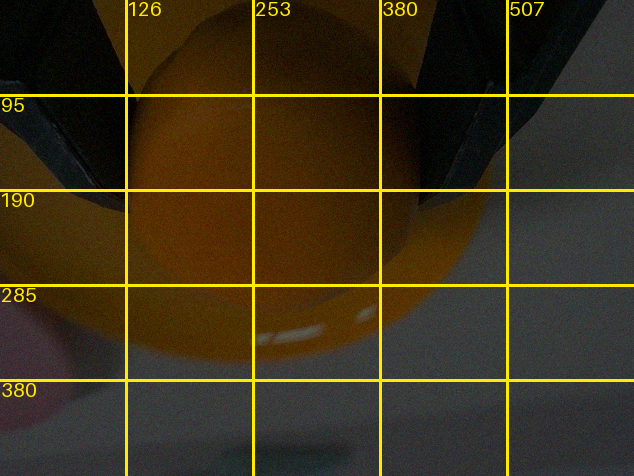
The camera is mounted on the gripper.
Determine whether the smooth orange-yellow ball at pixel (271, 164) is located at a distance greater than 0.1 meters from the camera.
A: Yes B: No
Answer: B
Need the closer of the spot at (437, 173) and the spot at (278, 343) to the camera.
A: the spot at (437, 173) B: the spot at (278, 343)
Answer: A
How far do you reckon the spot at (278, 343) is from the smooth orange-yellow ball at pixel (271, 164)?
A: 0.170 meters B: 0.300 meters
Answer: A
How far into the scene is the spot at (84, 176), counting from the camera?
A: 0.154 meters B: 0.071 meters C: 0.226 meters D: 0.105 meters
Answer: B
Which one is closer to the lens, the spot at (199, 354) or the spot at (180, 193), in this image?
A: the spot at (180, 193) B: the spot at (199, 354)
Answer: A
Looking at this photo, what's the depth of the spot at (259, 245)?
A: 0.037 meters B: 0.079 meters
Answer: B
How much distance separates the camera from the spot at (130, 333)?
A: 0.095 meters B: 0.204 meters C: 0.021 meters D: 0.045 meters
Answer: B
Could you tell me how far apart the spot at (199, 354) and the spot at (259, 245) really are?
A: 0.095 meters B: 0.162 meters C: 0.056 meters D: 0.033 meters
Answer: B
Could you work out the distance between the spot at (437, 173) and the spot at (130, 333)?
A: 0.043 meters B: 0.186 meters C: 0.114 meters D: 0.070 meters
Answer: B
